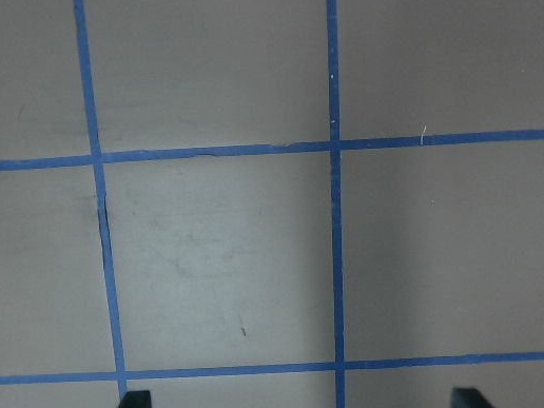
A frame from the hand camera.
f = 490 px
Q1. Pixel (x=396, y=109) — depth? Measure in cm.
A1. 48.9

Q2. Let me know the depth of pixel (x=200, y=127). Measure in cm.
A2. 48.8

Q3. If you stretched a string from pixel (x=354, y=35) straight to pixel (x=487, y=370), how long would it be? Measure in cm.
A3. 38.3

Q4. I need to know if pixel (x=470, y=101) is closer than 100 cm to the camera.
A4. yes

